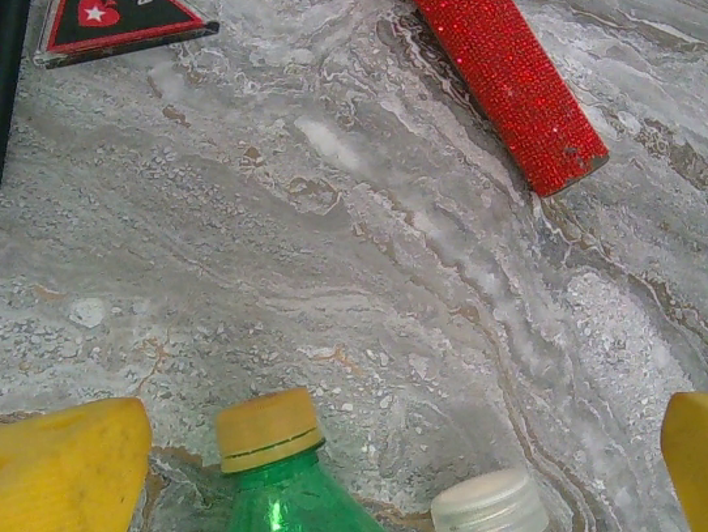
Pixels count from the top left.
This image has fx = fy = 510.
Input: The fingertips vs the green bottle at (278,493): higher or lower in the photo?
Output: higher
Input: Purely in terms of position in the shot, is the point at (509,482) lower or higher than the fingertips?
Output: lower
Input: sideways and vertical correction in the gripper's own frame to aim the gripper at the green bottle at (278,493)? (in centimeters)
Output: 3.5 to the left / 5.8 down
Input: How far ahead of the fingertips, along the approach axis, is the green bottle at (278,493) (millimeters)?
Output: 29
